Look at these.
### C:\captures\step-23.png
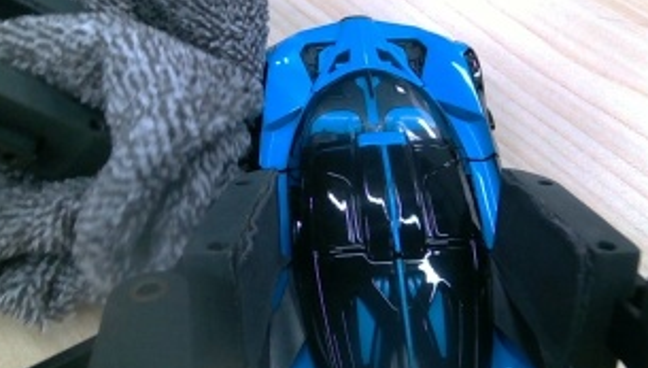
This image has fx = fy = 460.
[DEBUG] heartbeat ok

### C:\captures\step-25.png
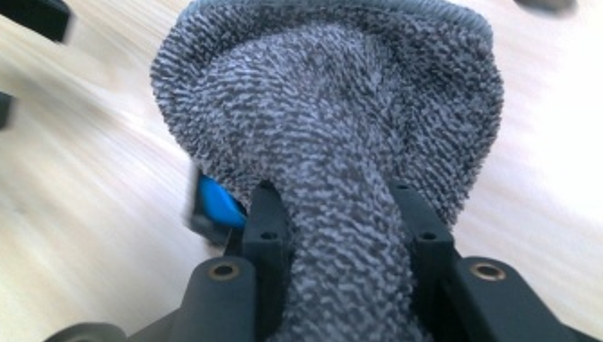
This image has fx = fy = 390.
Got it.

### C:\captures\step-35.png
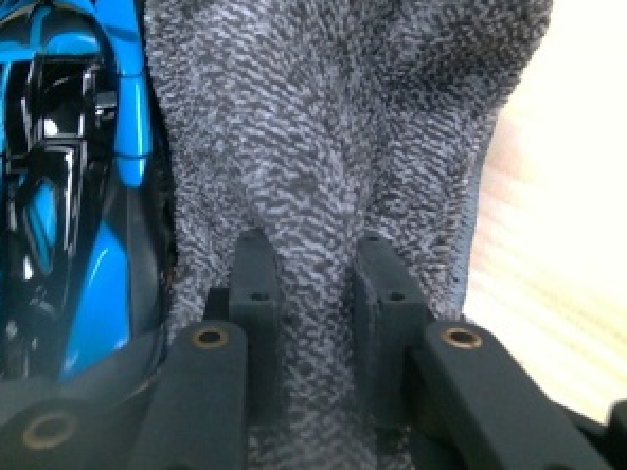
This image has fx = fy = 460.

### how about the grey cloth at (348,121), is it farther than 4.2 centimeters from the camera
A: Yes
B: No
A: Yes

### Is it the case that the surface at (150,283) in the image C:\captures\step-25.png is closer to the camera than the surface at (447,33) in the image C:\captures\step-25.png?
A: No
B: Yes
A: No

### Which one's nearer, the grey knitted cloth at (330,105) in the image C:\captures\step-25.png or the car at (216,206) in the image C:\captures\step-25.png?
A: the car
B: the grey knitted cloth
B: the grey knitted cloth

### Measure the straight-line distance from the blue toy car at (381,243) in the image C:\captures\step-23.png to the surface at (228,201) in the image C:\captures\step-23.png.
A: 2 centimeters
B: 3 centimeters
B: 3 centimeters

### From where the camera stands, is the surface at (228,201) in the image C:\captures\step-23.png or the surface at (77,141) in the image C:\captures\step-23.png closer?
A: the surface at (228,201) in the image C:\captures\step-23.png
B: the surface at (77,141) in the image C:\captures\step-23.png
A: the surface at (228,201) in the image C:\captures\step-23.png

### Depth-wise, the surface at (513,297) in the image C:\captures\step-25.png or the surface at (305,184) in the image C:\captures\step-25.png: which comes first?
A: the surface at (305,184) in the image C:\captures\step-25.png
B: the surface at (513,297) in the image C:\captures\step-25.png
B: the surface at (513,297) in the image C:\captures\step-25.png

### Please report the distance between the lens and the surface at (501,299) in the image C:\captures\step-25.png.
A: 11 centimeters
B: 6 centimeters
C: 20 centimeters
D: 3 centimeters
B: 6 centimeters

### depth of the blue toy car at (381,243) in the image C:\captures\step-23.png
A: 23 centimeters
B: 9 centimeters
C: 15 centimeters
B: 9 centimeters

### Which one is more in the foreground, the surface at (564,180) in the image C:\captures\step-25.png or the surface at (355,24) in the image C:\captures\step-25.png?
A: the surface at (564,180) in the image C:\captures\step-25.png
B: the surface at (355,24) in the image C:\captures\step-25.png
B: the surface at (355,24) in the image C:\captures\step-25.png

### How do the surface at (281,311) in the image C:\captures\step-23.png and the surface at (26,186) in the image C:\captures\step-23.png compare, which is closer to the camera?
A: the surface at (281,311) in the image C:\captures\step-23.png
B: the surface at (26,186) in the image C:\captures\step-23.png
A: the surface at (281,311) in the image C:\captures\step-23.png

